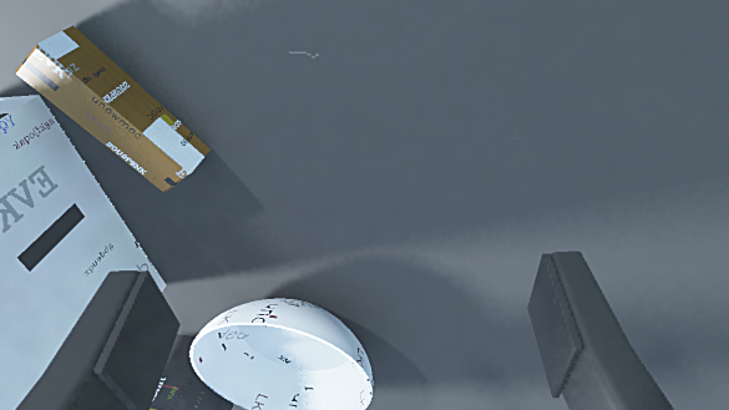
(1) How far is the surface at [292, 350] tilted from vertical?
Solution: 90°
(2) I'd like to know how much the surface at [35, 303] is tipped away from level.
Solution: 90°
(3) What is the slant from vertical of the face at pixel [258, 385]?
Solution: 30°
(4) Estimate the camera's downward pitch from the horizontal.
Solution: 47°
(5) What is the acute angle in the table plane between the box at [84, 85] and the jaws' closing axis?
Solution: 53°
